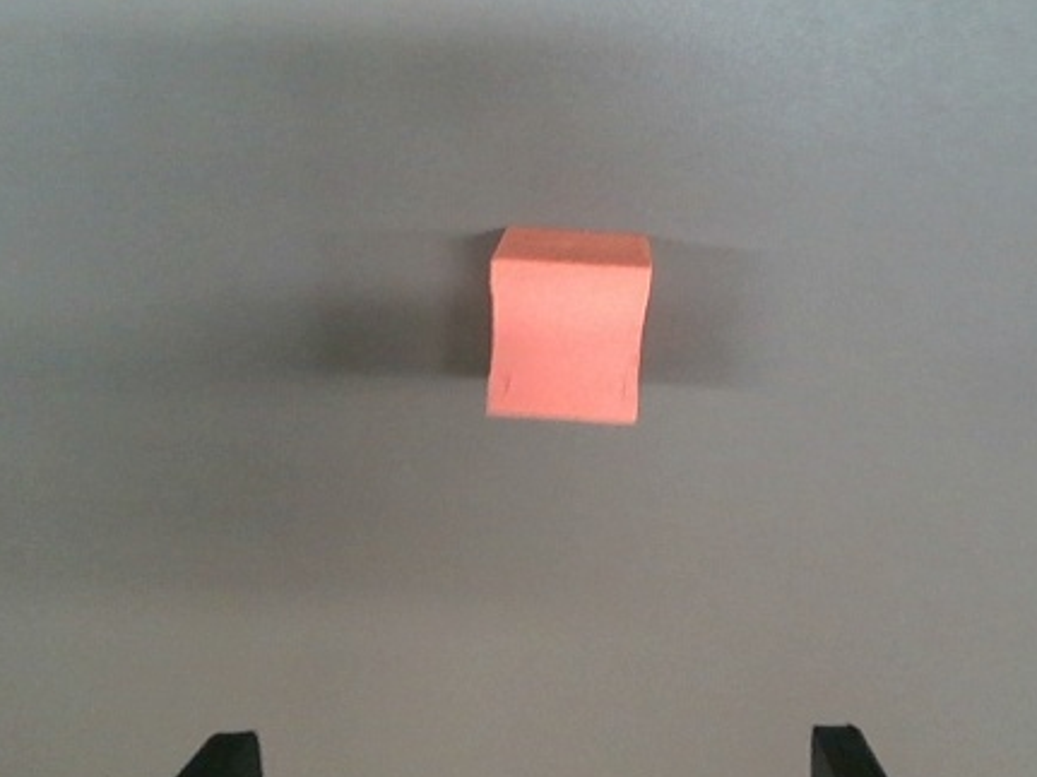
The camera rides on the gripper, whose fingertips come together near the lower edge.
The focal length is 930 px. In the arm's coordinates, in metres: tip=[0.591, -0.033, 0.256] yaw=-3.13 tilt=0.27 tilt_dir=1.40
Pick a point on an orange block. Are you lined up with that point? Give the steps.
Orange block: pixel (571, 292)
Where the gripper would land: (592, 353)
Error right in the image ≈ -0.008 m
Error up in the image ≈ 0.024 m
Image right, in the arm's axes = (cos(yaw), sin(yaw)) = (cos(-3.13), sin(-3.13)) = (-1.000, -0.012)
Image up, in the arm's axes = (-sin(yaw), cos(yaw)) = (0.012, -1.000)
Move = error right × image right + error up × image up = -0.008 × (-1.000, -0.012) + 0.024 × (0.012, -1.000) = (0.008, -0.024) m
New position = tip + move = (0.591, -0.033) + (0.008, -0.024) = (0.599, -0.057) m
Length of the move = √(0.008² + (-0.024)²) = 0.025 m
Lined up (within 0.02 m)? 0.025 ≥ 0.02, so no
